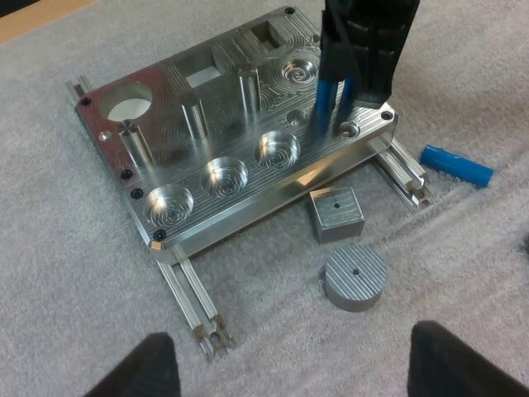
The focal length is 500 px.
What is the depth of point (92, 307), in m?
0.432
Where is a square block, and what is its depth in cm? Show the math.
Position in the image: (336, 212)
Opposite edges: (331, 187), (342, 238)
Apparent size = sqrt((342 - 331)^2 + (238 - 187)^2) = 52 px
Actual size: about 4.6 cm
Distance from the camera = focal length * actual size / apparent size = 500 * 4.6 / 52 = 44.2 cm
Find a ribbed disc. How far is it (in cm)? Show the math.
Position in the image: (354, 276)
Opposite edges: (343, 310), (364, 246)
Apparent size = sqrt((364 - 343)^2 + (310 - 246)^2) = 67 px
Actual size: about 5.5 cm
Distance from the camera = focal length * actual size / apparent size = 500 * 5.5 / 67 = 41.0 cm
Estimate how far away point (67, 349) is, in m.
0.415
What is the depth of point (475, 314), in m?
0.416
